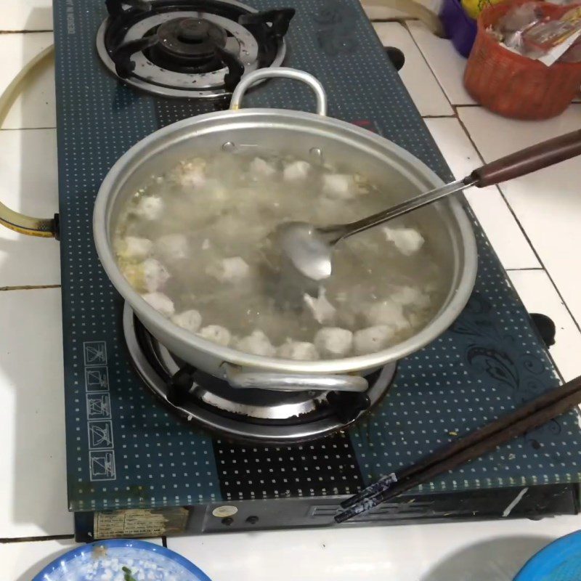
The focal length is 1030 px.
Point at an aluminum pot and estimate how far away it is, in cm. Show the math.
Position in the image: (302, 146)
Edge pixels: (110, 172), (473, 282)
Apparent size = sqrt((473 - 110)**2 + (282 - 172)**2) = 379 px
Real size ~ 32.6 cm
Distance = focal length * real size / apparent size = 1030 * 32.6 / 379 = 88.6 cm
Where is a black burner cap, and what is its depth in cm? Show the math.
Position in the image: (191, 38)
Edge pixels: (157, 35), (226, 39)
Apparent size = sqrt((226 - 157)**2 + (39 - 35)**2) = 69 px
Real size ~ 7.8 cm
Distance = focal length * real size / apparent size = 1030 * 7.8 / 69 = 116.4 cm
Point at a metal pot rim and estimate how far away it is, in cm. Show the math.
Position in the image: (270, 361)
Edge pixels: (96, 210), (468, 294)
Apparent size = sqrt((468 - 96)**2 + (294 - 210)**2) = 381 px
Real size ~ 29.2 cm
Distance = focal length * real size / apparent size = 1030 * 29.2 / 381 = 78.9 cm
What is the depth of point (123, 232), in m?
0.89
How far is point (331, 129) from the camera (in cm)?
94.0
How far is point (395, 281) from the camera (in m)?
0.91
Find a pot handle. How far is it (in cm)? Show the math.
Position in the image: (293, 380)
Edge pixels: (226, 378), (367, 385)
Apparent size = sqrt((367 - 226)**2 + (385 - 378)**2) = 141 px
Real size ~ 10.3 cm
Distance = focal length * real size / apparent size = 1030 * 10.3 / 141 = 75.2 cm
